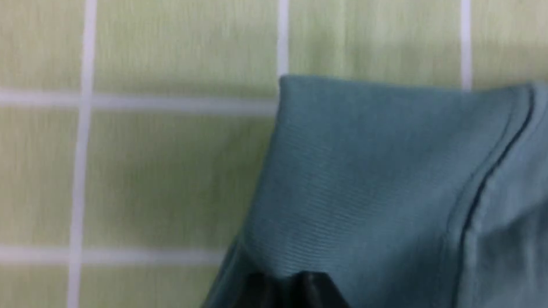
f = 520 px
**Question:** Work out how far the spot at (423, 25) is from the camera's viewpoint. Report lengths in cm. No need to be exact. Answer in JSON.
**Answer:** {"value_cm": 14}

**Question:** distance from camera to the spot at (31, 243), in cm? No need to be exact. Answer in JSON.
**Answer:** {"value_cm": 12}

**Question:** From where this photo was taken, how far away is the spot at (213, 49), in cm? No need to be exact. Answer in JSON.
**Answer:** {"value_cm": 13}

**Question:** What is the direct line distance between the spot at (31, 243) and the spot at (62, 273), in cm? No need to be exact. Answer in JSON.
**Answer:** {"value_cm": 1}

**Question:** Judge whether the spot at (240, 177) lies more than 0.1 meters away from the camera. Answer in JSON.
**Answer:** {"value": true}

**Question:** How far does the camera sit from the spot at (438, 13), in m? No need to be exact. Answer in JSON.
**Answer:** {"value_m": 0.14}

